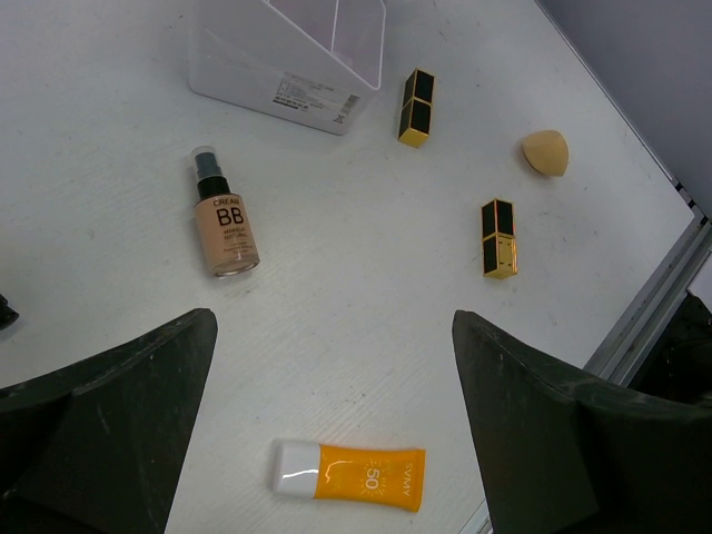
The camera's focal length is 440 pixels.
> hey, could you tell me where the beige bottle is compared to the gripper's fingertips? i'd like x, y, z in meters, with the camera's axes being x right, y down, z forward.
(-0.083, -0.055, 0.156)
